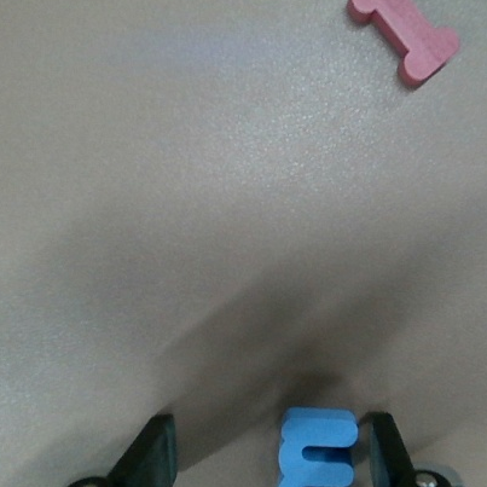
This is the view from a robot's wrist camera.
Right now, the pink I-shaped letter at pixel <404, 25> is 0.135 m from the gripper tips.
